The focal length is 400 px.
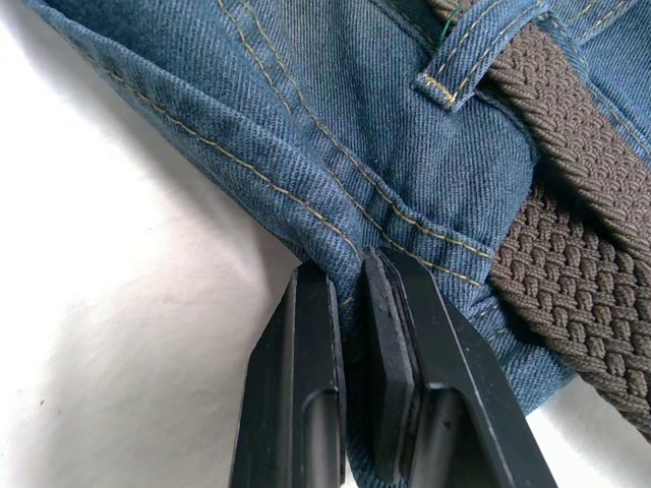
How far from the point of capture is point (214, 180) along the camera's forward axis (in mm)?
102

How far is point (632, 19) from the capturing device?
127 millimetres

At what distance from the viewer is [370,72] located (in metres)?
0.10

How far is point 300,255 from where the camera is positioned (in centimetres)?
9.3

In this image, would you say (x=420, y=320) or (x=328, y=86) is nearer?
(x=420, y=320)

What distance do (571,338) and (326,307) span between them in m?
0.06

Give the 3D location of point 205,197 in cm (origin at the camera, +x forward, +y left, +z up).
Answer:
(10.4, 3.1, 1.1)

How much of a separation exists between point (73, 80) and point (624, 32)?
0.17 meters

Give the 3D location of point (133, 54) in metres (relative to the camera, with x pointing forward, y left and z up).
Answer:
(0.085, 0.041, 0.040)

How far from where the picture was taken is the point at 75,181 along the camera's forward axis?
10.5cm

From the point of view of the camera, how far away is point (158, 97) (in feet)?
0.28

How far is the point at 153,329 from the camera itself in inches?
3.91

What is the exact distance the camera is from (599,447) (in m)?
0.10

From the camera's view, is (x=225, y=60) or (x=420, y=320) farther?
(x=225, y=60)

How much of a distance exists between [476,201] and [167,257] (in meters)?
0.08

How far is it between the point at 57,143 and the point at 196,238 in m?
0.05

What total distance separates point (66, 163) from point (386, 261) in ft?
0.29

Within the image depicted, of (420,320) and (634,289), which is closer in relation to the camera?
(420,320)

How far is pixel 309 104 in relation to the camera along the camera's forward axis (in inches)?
4.09

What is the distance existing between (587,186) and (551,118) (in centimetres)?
1.9

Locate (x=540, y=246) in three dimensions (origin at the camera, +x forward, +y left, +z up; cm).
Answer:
(9.5, -5.2, -0.2)
